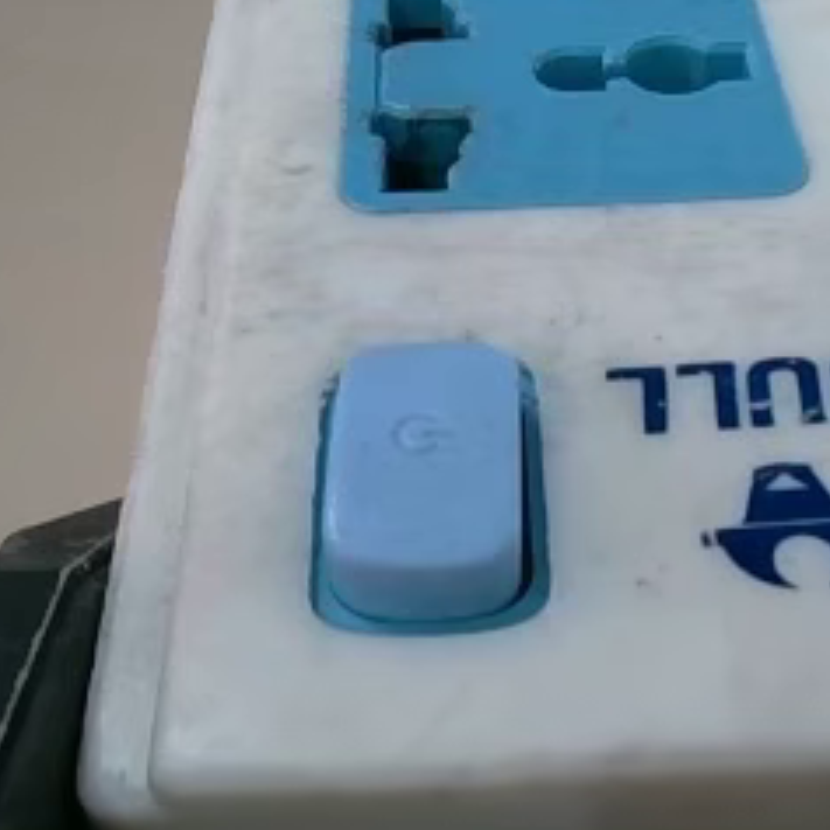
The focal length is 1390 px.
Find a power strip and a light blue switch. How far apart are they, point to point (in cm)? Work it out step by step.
Power strip: pixel (621, 614), depth: about 7.0 cm
Light blue switch: pixel (418, 527), depth: about 6.9 cm
Difference in the image plane: about 1.1 cm
Depth difference = 7.0 - 6.9 = 0.1 cm
Total distance = sqrt(difference in the image plane^2 + depth difference^2) = sqrt(1.1^2 + 0.1^2) = 1.1 cm
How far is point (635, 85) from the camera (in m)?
0.102
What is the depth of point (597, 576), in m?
0.071
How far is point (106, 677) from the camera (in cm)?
6.8
